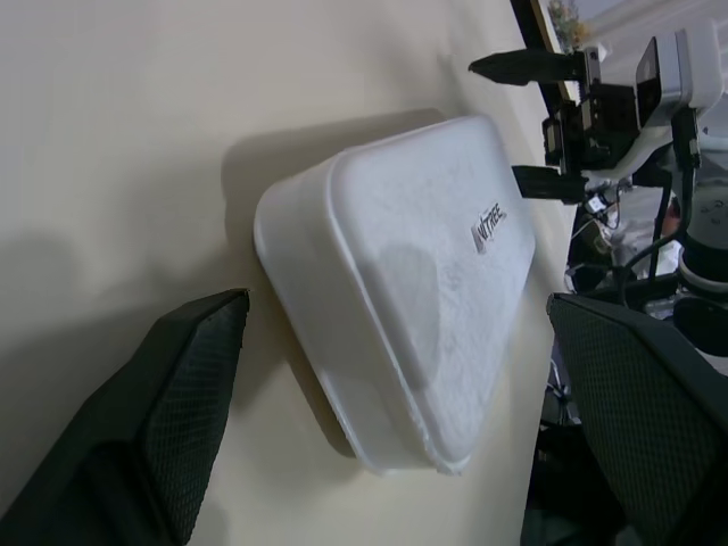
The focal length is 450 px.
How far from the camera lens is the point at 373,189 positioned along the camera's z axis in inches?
3.95

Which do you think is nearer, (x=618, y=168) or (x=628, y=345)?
(x=628, y=345)

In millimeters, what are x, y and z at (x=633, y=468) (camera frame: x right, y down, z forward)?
(43, 31, 71)

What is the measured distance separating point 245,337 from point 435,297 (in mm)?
46

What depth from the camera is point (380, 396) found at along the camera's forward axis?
10.0 centimetres

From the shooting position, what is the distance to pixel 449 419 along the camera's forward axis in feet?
0.331

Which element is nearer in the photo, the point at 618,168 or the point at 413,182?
the point at 413,182

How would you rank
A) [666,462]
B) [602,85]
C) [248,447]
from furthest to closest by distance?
[602,85]
[248,447]
[666,462]

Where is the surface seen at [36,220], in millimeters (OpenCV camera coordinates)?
(-55, -9, 75)

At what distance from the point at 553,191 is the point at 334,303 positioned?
221 mm

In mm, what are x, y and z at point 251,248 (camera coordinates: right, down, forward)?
(-27, -7, 111)

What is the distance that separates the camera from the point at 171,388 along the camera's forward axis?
0.064 metres

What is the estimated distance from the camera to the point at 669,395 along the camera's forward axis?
2.50 inches

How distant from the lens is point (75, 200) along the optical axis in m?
0.081

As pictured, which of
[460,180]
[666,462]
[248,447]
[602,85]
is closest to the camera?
[666,462]

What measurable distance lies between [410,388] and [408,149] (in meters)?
0.065

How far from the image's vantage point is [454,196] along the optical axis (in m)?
0.144

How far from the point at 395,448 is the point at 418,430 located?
10 mm

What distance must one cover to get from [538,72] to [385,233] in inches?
9.63

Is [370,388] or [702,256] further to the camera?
[702,256]

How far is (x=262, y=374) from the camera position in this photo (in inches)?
4.03

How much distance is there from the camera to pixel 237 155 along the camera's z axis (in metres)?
0.113
